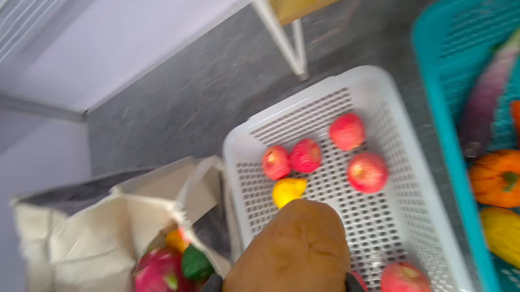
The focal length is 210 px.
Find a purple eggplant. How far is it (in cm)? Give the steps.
Position in the image: (474, 120)
Edge pixels: (464, 157), (506, 41)
Size in pixels = √((506 - 464)² + (157 - 41)²) = 123 px
Actual size ≈ 15.9 cm
Depth = focal length · actual size / size in pixels = 210 · 15.9 / 123 = 27.1 cm
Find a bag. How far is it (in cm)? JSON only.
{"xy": [88, 227], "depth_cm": 34.8}
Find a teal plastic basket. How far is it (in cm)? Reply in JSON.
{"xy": [468, 23], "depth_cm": 26.8}
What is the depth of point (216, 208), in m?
0.403
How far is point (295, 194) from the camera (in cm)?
36.3
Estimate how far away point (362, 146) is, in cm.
36.5
